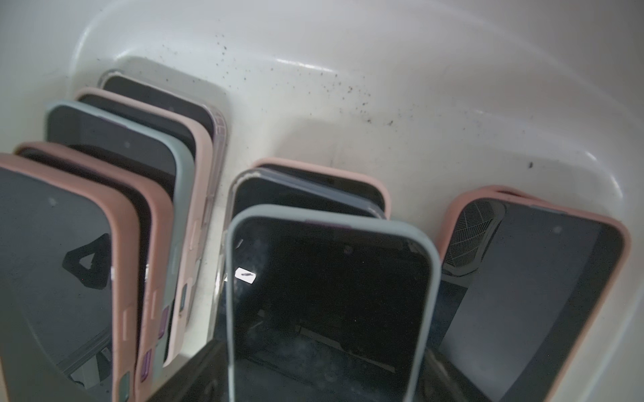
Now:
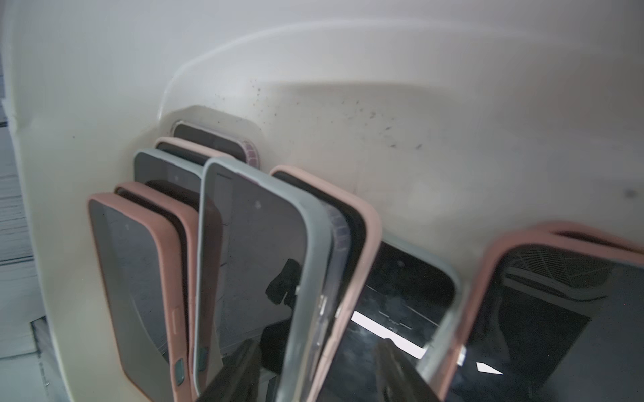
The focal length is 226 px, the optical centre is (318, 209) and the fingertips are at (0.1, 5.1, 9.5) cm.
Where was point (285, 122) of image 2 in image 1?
[257, 88]
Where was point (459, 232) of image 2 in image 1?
[422, 198]
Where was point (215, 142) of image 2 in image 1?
[170, 103]
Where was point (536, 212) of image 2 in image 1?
[475, 179]
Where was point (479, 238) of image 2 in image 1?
[437, 202]
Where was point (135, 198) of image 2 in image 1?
[60, 164]
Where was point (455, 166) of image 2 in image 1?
[419, 141]
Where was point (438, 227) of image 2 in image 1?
[406, 195]
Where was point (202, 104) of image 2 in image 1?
[142, 55]
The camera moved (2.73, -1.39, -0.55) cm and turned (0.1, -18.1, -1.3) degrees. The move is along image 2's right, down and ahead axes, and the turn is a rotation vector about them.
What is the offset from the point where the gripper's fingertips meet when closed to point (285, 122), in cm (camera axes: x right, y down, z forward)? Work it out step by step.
In image 1: (257, 88)
Lens distortion: small
Without the rotation = (257, 88) rotated by (-0.1, 18.1, 1.3) degrees = (332, 92)
Disparity in x = 332 - 285 = 47 px
Pixels from centre = 332 - 318 = 14 px
Depth = (focal length × move right - pixels from centre × move ahead) / disparity = (226 × 2.73 - 14 × (-0.55)) / 47 = (616.98 - (-7.7)) / 47 = 624.68 / 47 = 13.3 cm
Right of the camera ≈ -1.9 cm
Down from the camera ≈ -4.8 cm
Offset = (right, down, depth) - fingertips = (-1.9, -4.8, 13.3) - (0.1, 5.1, 9.5) = (-2.0, -9.9, 3.8) cm
Between the fingers? no
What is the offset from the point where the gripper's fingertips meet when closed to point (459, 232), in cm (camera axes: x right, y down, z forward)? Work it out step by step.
In image 1: (422, 198)
Lens distortion: small
Without the rotation = (422, 198) rotated by (-0.1, 18.1, 1.3) degrees = (528, 200)
Disparity in x = 528 - 459 = 69 px
Pixels from centre = 528 - 318 = 210 px
Depth = (focal length × move right - pixels from centre × move ahead) / disparity = (226 × 2.73 - 210 × (-0.55)) / 69 = (616.98 - (-115.5)) / 69 = 732.48 / 69 = 10.6 cm
Right of the camera = (x - centre x) × depth / focal length = (459 - 318) × 10.6 / 226 = 6.6 cm
Down from the camera = (y - centre y) × depth / focal length = (232 - 209) × 10.6 / 226 = 1.1 cm
Offset = (right, down, depth) - fingertips = (6.6, 1.1, 10.6) - (0.1, 5.1, 9.5) = (6.5, -4.0, 1.1) cm
Between the fingers? no
